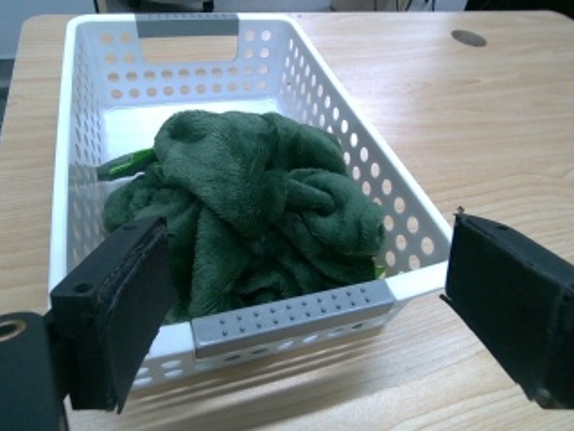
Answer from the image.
Which of the spot at (x=58, y=35) or the spot at (x=483, y=291) is the shorter distance from the camera? Reply in plain English.
It looks like the spot at (x=483, y=291) is nearer.

Could you check which is nearer to the camera, the spot at (x=320, y=252) or the spot at (x=492, y=320)? Reply in plain English.
The spot at (x=492, y=320) is closer.

please estimate depth for the spot at (x=52, y=40)
Reply in plain English.
0.389 m, roughly.

Need depth of the spot at (x=476, y=60) from the camera. Reply in plain English.
0.495 m.

Where along the depth axis is the spot at (x=411, y=160), counting from the camera? Reply in plain English.
The depth is 0.342 m.

Estimate the distance that separates the spot at (x=476, y=60) and the spot at (x=492, y=320). Reply in plain English.
Best guess: 0.502 m.

